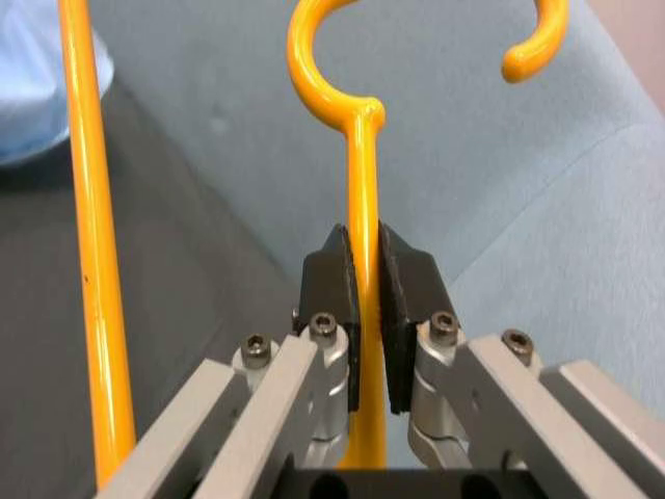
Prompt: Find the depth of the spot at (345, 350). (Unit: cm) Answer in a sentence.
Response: Seen from the camera, the spot at (345, 350) lies at a depth of 8.6cm.

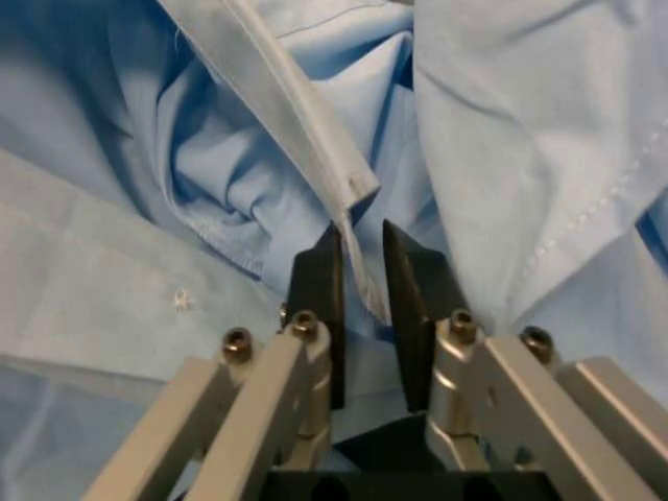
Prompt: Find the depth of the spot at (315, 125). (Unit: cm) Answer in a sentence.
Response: Seen from the camera, the spot at (315, 125) lies at a depth of 12.3cm.

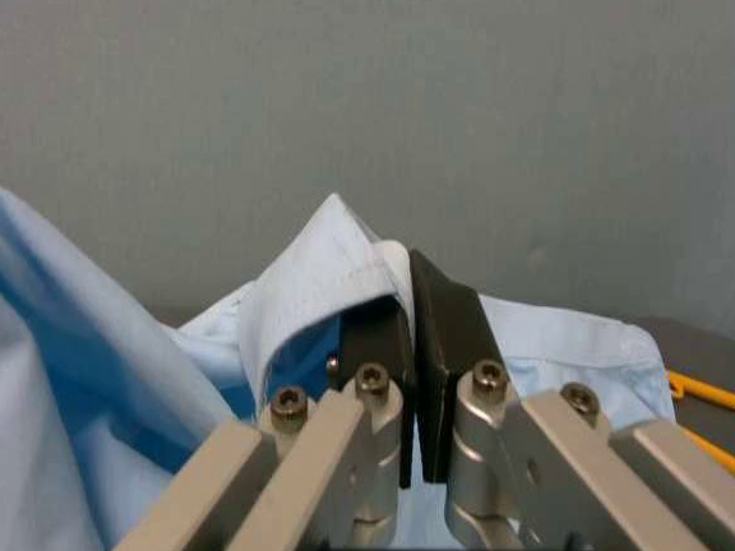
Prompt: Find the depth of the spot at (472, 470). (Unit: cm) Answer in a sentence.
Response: Seen from the camera, the spot at (472, 470) lies at a depth of 9.3cm.

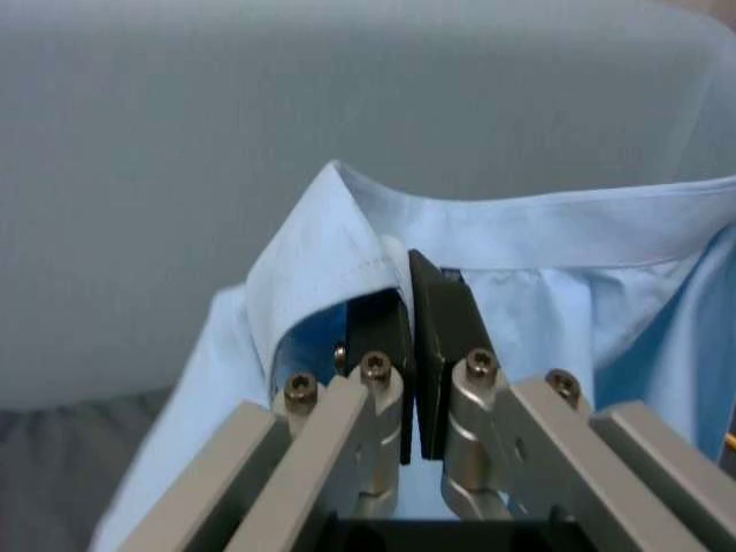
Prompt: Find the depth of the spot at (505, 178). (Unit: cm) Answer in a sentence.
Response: Seen from the camera, the spot at (505, 178) lies at a depth of 52.6cm.

